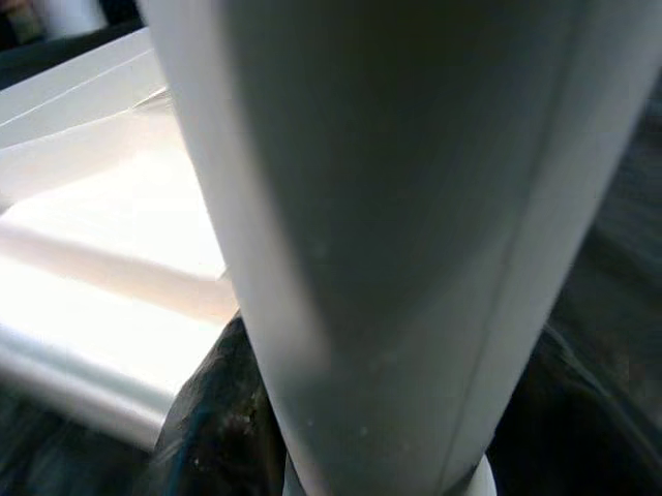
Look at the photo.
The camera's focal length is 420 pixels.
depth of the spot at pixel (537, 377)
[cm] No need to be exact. 6 cm
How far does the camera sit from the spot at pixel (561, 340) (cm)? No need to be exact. 7 cm
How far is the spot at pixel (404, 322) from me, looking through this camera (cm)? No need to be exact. 5 cm
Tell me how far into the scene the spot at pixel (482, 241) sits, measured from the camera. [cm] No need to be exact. 5 cm
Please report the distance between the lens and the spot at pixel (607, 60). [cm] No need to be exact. 4 cm
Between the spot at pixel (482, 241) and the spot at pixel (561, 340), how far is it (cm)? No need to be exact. 3 cm
